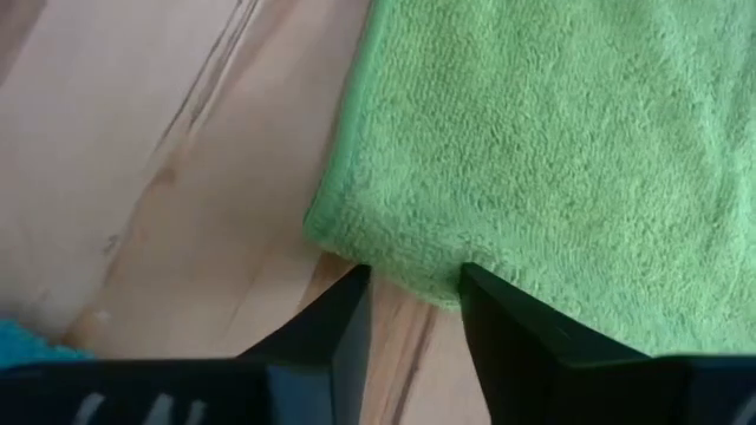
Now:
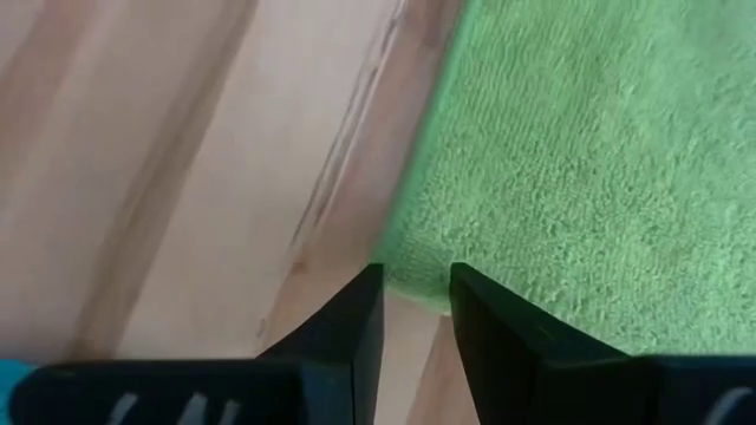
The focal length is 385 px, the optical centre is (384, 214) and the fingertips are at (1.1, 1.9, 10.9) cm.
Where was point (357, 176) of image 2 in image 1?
[242, 79]
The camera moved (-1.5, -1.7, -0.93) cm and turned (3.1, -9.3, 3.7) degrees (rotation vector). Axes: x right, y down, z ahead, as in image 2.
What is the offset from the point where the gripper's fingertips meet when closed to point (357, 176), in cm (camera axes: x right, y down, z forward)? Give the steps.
Same point in image 1: (242, 79)
Lens distortion: small
With the camera's turn undone = (242, 79) rotated by (-3.1, 9.3, -3.7) degrees = (304, 114)
Shift in y = 114 - 176 = -62 px
Pixels from centre = 114 - 214 = -100 px
Depth = (focal length × move down - pixels from centre × move ahead) / shift = (385 × (-1.7) - (-100) × (-0.93)) / (-62) = (-654.5 - 93) / (-62) = -747.5 / (-62) = 12.1 cm
Right of the camera = (x - centre x) × depth / focal length = (357 - 384) × 12.1 / 385 = -0.8 cm
Down from the camera = (y - centre y) × depth / focal length = (176 - 214) × 12.1 / 385 = -1.2 cm
Offset = (right, down, depth) - fingertips = (-0.8, -1.2, 12.1) - (1.1, 1.9, 10.9) = (-1.9, -3.1, 1.2) cm
Would closing now pinch that exact spot? no
